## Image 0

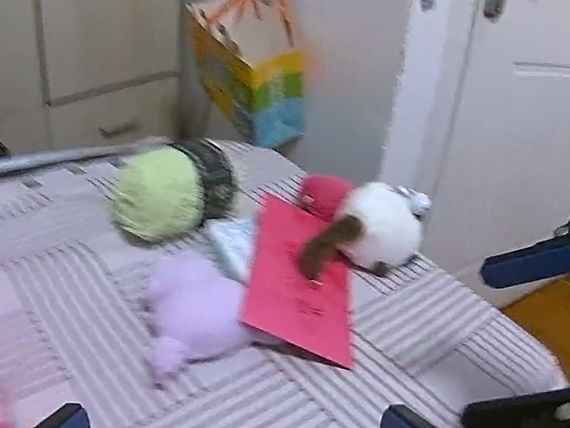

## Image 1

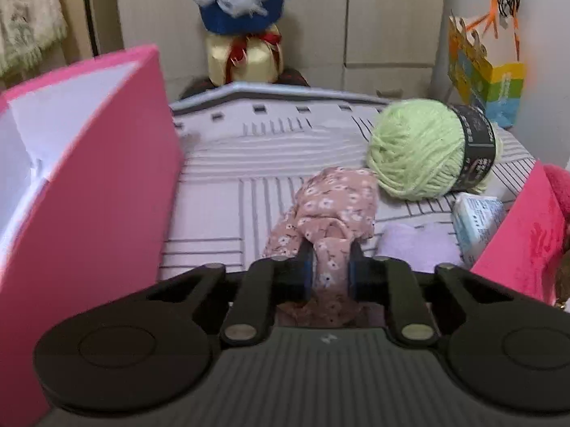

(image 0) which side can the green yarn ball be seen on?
left
